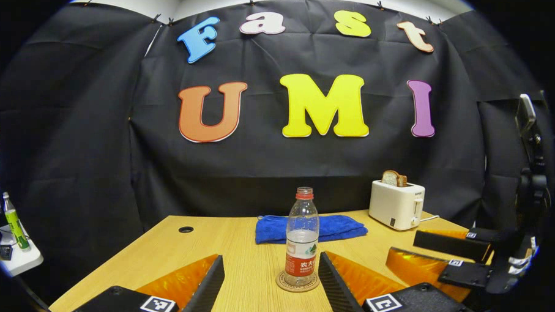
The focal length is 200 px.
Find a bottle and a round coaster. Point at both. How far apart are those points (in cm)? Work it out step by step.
Bottle: at (303, 215), depth ≈ 29.7 cm
Round coaster: at (284, 285), depth ≈ 30.5 cm
Gap across the image ≈ 15.8 cm
Depth gap = 30.5 − 29.7 = 0.8 cm
Straight-line distance = √(gap across the image² + depth gap²) = √(15.8² + 0.8²) = 15.8 cm
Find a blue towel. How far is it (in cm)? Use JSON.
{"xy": [339, 227], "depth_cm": 54.4}
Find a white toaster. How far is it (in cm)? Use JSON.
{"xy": [396, 201], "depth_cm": 51.7}
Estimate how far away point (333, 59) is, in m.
0.630
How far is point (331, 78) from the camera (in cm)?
63.6
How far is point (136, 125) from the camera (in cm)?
66.2
